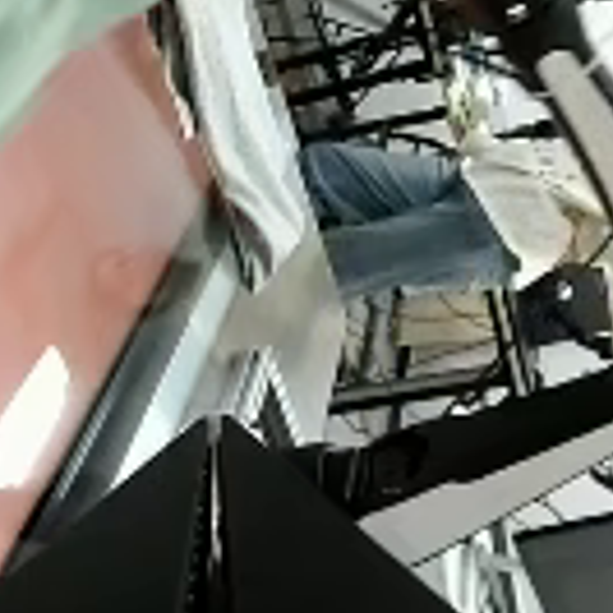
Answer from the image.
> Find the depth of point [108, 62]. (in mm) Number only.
788
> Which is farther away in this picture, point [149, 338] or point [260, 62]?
point [260, 62]
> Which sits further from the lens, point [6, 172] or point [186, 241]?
point [186, 241]
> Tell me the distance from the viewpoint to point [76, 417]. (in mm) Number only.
671
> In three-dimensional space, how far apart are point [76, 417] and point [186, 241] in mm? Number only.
254
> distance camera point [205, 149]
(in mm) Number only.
949
